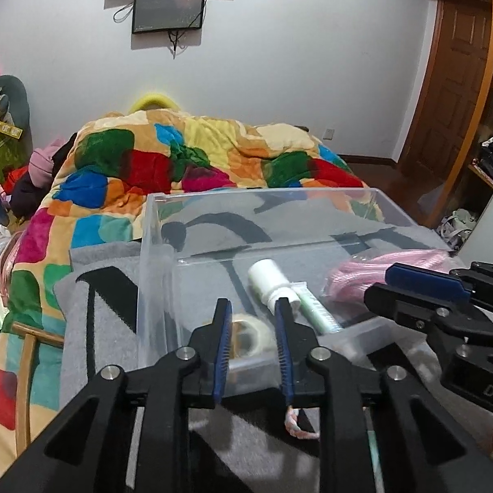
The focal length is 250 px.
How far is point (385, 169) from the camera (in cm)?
210.7
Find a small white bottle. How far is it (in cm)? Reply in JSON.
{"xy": [271, 285], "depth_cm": 20.3}
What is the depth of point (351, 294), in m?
0.194
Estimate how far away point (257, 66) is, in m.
1.313
